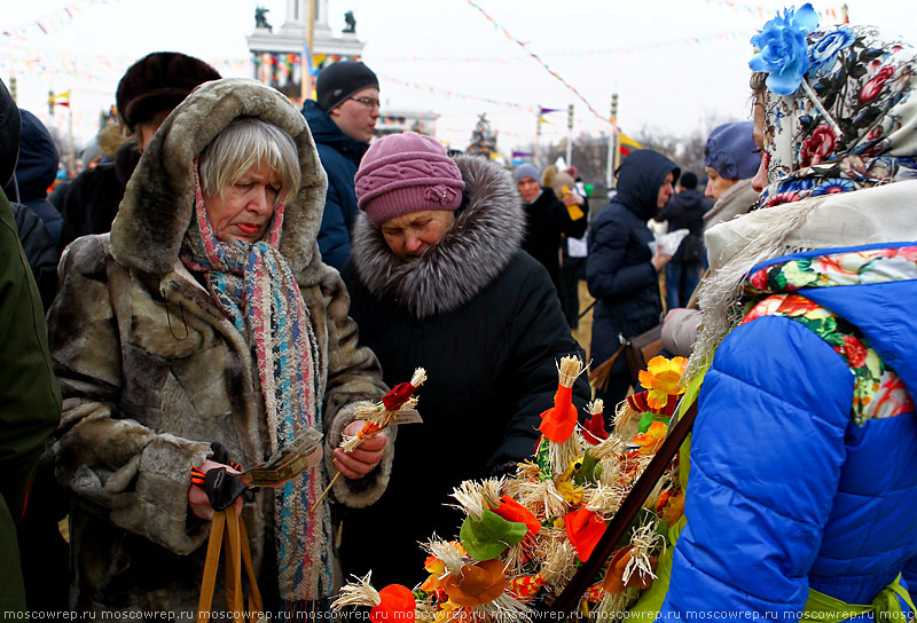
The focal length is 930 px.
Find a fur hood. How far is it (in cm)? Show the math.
Pixel: (175, 188)
Opposite edges: (111, 229), (306, 126)
Size in pixels = √((306 − 111)² + (229 − 126)²) = 221 px
Physical size ≈ 35.0 cm
Depth = focal length × physical size / size in pixels = 930 × 35.0 / 221 = 147.3 cm
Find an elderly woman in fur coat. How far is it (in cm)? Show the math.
Pixel: (210, 359)
Opposite edges: (178, 610), (233, 79)
Size in pixels = √((233 − 178)² + (610 − 79)²) = 534 px
Physical size ≈ 85.4 cm
Depth = focal length × physical size / size in pixels = 930 × 85.4 / 534 = 148.7 cm
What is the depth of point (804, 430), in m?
0.999
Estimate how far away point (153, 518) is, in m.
1.411
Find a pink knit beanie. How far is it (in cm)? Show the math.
Pixel: (407, 178)
Opposite edges: (357, 183), (460, 172)
Size in pixels = √((460 − 357)² + (183 − 172)²) = 104 px
Physical size ≈ 19.8 cm
Depth = focal length × physical size / size in pixels = 930 × 19.8 / 104 = 177.1 cm
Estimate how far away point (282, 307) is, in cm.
156.7
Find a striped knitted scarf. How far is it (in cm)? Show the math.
Pixel: (280, 378)
Opposite edges: (197, 175), (324, 594)
Size in pixels = √((324 − 197)² + (594 − 175)²) = 438 px
Physical size ≈ 73.0 cm
Depth = focal length × physical size / size in pixels = 930 × 73.0 / 438 = 155.0 cm
